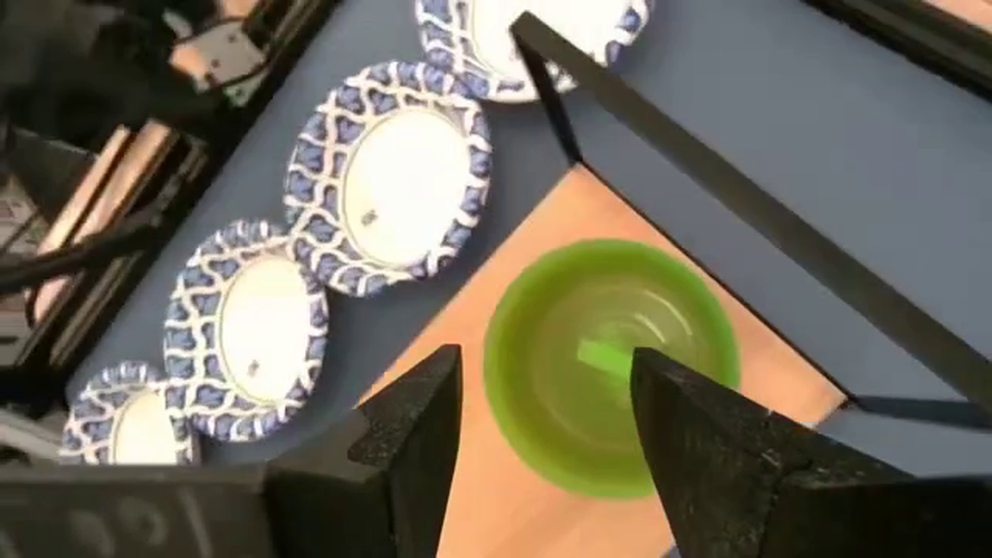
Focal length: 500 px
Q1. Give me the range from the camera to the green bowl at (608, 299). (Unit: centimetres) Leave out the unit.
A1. 26.0

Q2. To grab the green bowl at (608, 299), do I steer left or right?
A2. right

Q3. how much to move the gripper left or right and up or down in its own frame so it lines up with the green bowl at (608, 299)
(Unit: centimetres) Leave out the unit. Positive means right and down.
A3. [4.6, 4.4]

